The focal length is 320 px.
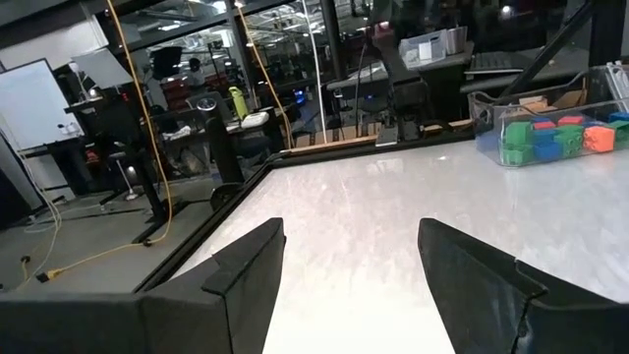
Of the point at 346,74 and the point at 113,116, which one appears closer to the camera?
the point at 346,74

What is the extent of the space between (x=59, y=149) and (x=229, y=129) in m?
2.035

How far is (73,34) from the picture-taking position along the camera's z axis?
10.071 ft

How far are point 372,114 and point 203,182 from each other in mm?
2854

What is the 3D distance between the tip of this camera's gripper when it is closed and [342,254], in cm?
31.9

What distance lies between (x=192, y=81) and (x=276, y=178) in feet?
10.246

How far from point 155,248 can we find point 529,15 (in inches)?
147.59

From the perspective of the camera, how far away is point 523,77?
62.9 cm

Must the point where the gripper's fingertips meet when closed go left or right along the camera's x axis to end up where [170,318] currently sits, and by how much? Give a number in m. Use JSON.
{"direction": "left", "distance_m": 0.030}

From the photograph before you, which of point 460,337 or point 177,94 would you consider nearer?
point 460,337

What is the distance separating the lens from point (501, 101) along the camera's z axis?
0.638 meters

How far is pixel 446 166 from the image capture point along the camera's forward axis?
59.6cm

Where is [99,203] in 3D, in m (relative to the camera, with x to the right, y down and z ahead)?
(-2.433, 0.254, 3.524)

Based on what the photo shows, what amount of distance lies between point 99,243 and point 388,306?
3154mm

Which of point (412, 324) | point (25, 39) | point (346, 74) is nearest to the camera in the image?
point (412, 324)

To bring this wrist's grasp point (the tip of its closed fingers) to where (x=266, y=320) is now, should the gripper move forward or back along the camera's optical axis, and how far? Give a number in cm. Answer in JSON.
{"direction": "back", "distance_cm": 2.2}

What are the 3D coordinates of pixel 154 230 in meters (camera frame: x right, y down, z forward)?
(-1.410, 0.436, 2.744)

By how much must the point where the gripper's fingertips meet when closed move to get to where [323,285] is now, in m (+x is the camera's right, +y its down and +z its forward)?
(-0.003, 0.103, 0.260)

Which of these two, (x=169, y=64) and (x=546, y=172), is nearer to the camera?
(x=546, y=172)

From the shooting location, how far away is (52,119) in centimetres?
280.1

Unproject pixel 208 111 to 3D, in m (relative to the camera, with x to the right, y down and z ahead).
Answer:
(-0.644, -0.408, 1.884)

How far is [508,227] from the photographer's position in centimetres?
38.9

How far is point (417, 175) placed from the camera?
23.19 inches

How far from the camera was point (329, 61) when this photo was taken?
1.122 meters

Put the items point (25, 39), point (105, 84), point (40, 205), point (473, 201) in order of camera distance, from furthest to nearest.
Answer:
point (40, 205), point (25, 39), point (105, 84), point (473, 201)

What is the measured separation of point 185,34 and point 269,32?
870mm

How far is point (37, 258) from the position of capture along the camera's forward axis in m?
2.741
